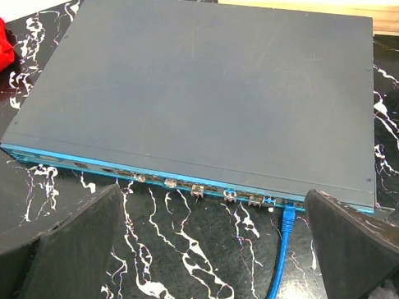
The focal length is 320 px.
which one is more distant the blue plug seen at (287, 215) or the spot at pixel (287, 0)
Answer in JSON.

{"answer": "spot at pixel (287, 0)"}

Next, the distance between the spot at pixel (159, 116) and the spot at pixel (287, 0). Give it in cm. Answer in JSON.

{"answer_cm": 26.2}

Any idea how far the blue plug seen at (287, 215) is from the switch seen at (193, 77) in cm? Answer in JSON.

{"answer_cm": 21.1}

